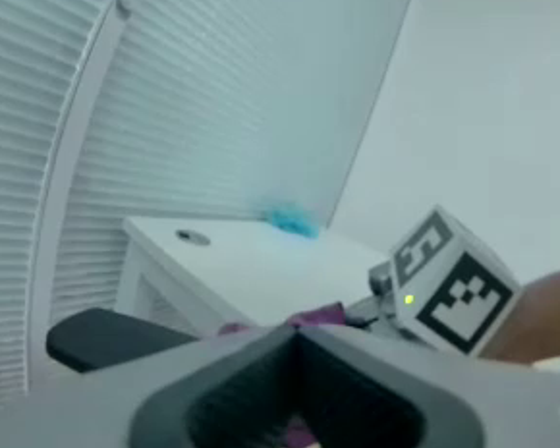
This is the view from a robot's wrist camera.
Can you tell if the surface at (468, 89) is more than 800 millimetres away from the camera? Reply YES or NO.
YES

At what distance from the camera does the surface at (358, 149) appear in millimetres? No need to be exact. Digits only.
1349

Can you see whether the surface at (138, 292) or the surface at (120, 277) is farther from the camera?
surface at (120, 277)

